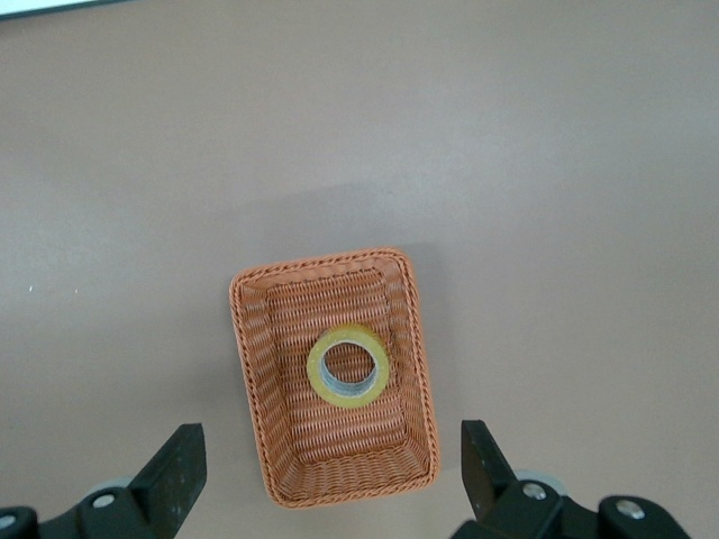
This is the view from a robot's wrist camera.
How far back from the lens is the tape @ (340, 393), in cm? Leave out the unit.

60.3

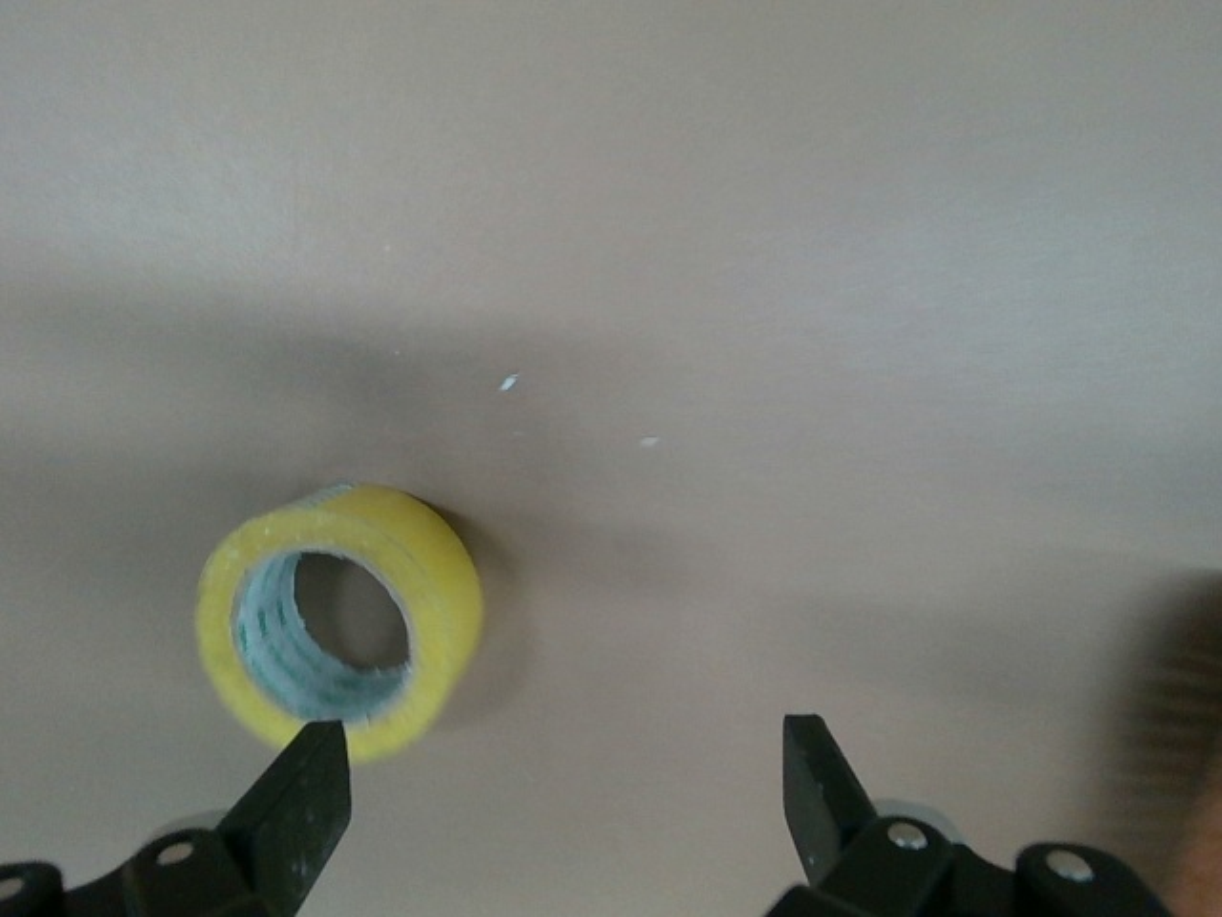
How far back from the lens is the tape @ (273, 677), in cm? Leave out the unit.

31.7

